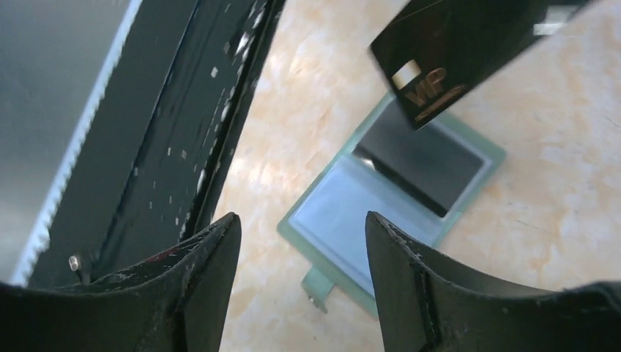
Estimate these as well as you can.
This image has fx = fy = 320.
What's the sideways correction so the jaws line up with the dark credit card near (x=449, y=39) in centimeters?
Right by 6.5 centimetres
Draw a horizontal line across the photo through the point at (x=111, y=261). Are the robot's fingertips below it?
No
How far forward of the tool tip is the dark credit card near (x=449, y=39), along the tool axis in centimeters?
5.4 centimetres
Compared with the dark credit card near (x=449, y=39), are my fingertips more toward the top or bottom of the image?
Bottom
